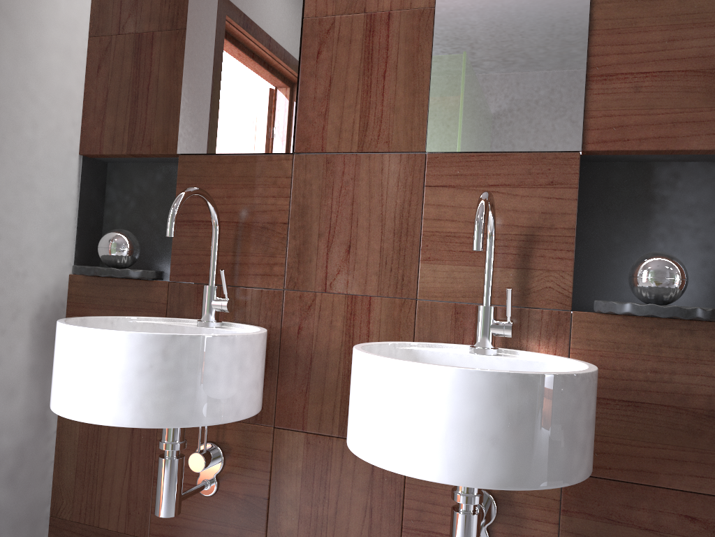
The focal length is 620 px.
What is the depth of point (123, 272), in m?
1.581
